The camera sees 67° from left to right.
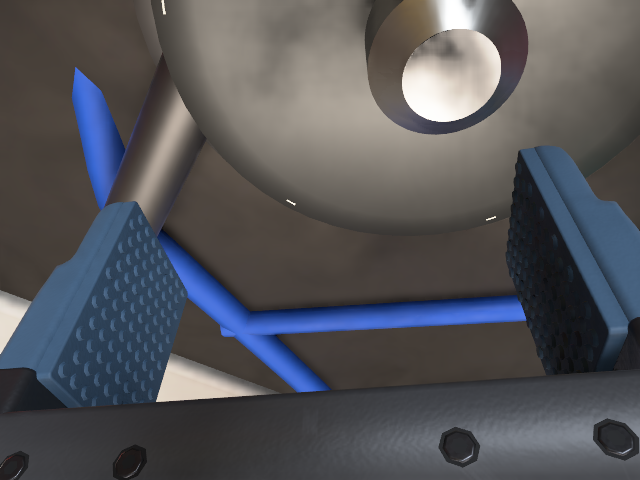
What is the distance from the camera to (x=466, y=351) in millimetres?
335

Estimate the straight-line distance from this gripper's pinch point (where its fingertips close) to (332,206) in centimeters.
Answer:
7.0

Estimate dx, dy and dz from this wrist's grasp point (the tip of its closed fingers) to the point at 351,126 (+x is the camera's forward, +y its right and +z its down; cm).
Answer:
(4.3, 0.9, -3.9)

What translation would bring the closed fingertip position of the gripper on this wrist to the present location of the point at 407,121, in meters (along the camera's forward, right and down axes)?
(0.012, 0.024, -0.033)

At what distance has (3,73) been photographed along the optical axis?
206mm

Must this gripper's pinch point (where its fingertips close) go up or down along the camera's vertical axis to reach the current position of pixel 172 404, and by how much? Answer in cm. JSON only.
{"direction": "down", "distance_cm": 2.6}

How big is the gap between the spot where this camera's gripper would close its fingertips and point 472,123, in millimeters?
56

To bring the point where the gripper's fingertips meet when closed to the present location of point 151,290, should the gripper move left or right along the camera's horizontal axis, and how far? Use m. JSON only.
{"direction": "left", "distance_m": 0.047}

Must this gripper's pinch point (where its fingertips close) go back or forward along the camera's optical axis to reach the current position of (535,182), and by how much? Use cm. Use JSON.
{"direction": "back", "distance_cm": 2.9}

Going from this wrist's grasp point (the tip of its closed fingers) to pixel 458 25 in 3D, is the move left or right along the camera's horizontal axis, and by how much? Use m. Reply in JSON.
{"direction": "right", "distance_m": 0.032}

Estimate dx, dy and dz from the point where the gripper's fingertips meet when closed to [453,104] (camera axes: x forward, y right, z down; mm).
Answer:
(3, 35, -36)

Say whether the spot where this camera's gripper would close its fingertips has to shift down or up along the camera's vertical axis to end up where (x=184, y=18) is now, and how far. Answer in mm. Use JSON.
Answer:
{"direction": "up", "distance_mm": 67}

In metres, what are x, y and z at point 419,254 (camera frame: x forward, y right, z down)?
(0.272, 0.056, 0.008)

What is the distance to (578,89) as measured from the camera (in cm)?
16.2

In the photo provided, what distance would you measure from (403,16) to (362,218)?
0.094 metres

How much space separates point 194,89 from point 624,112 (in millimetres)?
150

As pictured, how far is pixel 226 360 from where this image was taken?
35.2 cm

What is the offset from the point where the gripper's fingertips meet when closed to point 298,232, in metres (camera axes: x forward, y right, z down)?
(0.132, -0.014, -0.002)

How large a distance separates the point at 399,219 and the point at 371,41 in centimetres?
8.7

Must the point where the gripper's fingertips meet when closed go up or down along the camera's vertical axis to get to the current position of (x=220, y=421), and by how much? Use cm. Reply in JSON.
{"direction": "down", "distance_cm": 2.8}
